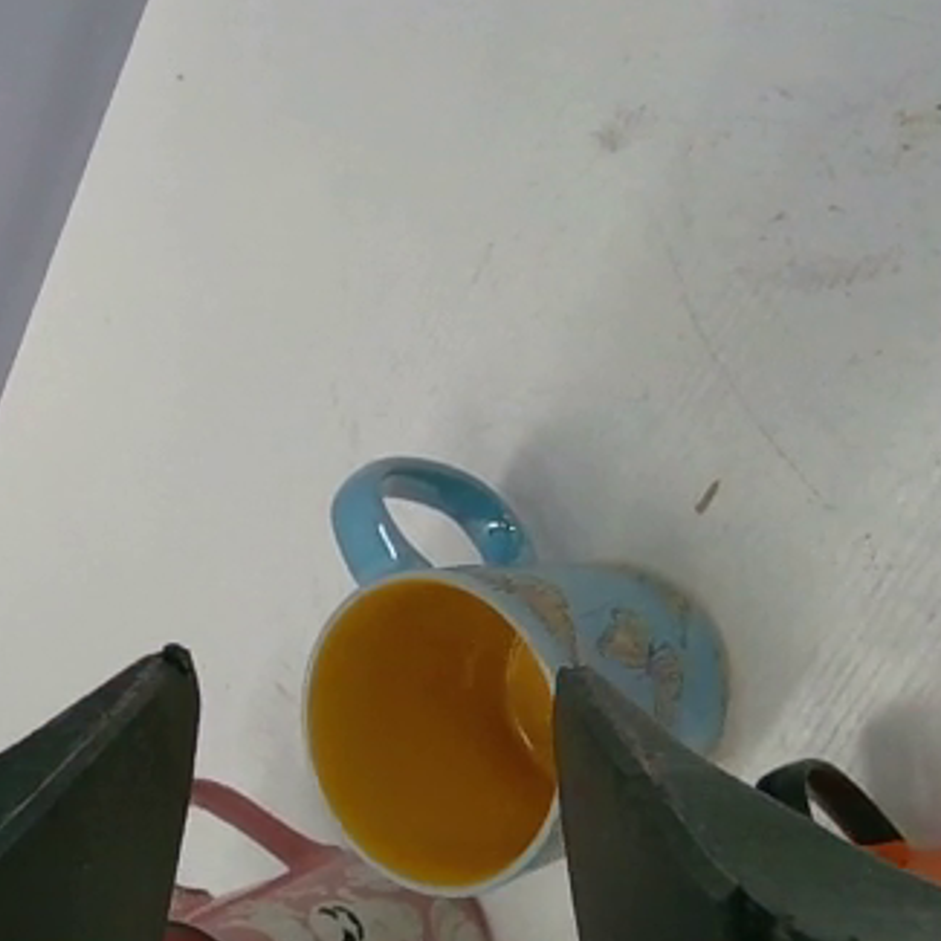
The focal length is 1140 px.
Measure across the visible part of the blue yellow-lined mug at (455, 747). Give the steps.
Actual span: about 9.5 cm
Edges: (386, 874), (555, 567)
Span in the image = sqrt((555 - 386)^2 + (874 - 567)^2) = 350 px
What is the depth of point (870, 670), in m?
0.340
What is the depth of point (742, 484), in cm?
36.2
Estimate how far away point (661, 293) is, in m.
0.377
